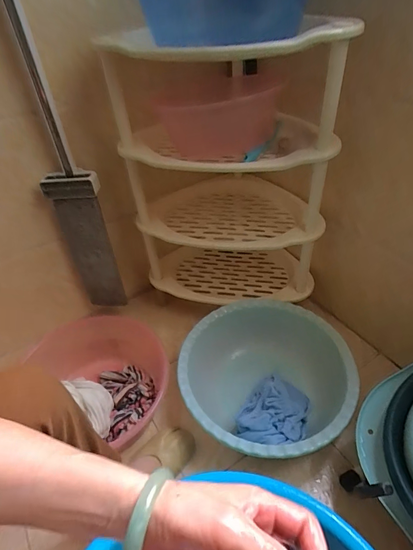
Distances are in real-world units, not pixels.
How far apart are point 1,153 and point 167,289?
512 millimetres

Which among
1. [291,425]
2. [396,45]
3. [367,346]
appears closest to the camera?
[396,45]

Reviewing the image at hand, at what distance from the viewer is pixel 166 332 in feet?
3.395

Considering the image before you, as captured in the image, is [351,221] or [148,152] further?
[351,221]

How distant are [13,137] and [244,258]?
2.258 ft

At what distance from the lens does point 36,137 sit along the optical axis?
71.8cm

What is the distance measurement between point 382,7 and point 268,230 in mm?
475

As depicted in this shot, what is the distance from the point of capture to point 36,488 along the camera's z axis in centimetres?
25.0

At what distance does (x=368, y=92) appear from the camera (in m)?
0.622

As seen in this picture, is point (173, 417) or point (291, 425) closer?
point (291, 425)

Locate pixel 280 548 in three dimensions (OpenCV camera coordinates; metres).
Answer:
(0.046, 0.170, 0.213)

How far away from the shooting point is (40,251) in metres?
0.871

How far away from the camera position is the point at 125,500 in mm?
244

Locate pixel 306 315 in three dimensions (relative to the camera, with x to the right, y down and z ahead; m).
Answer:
(0.243, 0.100, 0.838)

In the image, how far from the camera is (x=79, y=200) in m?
0.785

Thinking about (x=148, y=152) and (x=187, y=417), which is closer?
(x=148, y=152)

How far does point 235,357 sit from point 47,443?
0.648m

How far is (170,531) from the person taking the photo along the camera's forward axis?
8.80 inches

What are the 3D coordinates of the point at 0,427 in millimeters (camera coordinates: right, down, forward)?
(-168, 125, 281)

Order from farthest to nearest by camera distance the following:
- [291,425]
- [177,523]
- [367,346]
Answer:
[367,346], [291,425], [177,523]

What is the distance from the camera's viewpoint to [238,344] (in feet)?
2.913

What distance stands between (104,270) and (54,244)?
0.142 meters

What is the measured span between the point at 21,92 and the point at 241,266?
70.8cm
